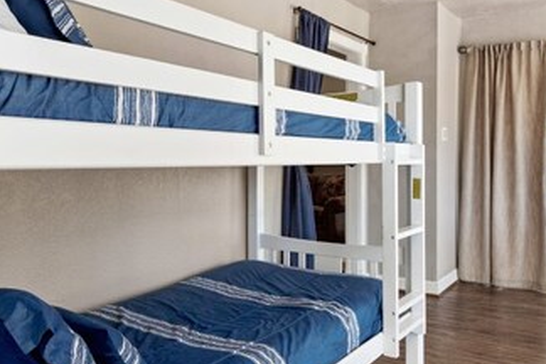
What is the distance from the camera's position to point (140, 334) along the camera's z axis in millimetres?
1970

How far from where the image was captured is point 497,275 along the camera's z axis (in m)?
4.36

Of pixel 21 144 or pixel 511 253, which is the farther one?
pixel 511 253

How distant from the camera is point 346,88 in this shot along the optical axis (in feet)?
15.5

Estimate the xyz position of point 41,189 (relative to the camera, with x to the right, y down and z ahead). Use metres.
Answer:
(-0.89, 0.02, 2.12)

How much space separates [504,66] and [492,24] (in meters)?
0.42

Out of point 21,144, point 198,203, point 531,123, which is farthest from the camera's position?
point 531,123

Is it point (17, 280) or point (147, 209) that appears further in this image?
point (147, 209)

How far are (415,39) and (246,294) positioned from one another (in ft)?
9.08

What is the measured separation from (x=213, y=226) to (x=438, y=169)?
2.10m

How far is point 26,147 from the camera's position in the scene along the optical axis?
3.38 ft

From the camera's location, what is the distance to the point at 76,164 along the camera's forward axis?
1111 millimetres

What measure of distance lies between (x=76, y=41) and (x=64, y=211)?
1151 millimetres

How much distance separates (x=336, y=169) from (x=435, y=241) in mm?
1370

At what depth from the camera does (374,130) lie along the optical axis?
2.29 metres

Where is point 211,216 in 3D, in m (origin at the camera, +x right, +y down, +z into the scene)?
(-0.33, 0.18, 2.94)

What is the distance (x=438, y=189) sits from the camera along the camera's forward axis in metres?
4.18

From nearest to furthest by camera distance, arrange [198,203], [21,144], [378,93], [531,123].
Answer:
[21,144] < [378,93] < [198,203] < [531,123]

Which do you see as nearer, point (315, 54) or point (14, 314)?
point (14, 314)

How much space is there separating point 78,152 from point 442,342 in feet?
9.00

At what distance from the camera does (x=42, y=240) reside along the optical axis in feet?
7.04

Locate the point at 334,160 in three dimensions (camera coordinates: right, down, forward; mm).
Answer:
(242, -85, 1968)

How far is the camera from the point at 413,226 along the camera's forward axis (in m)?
2.59
